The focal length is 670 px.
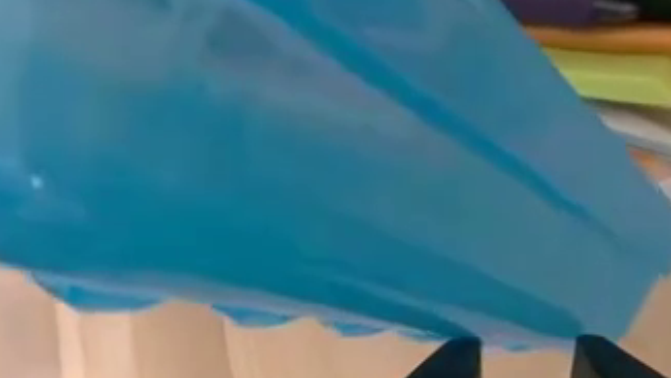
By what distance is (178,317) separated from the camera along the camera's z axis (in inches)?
10.53

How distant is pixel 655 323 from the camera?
159 mm

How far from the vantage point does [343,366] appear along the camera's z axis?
0.705ft

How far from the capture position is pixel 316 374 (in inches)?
8.71

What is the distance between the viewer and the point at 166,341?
0.880 ft

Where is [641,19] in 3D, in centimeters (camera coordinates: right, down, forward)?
(7.8, -4.4, 16.6)

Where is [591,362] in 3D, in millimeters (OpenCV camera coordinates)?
(35, 24, 86)

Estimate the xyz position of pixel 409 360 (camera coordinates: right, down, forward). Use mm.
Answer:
(22, 52, 201)

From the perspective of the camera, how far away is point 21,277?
33.6 centimetres

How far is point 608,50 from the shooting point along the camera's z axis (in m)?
0.168

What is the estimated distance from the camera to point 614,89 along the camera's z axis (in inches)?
6.54

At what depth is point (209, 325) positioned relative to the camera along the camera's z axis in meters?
0.256
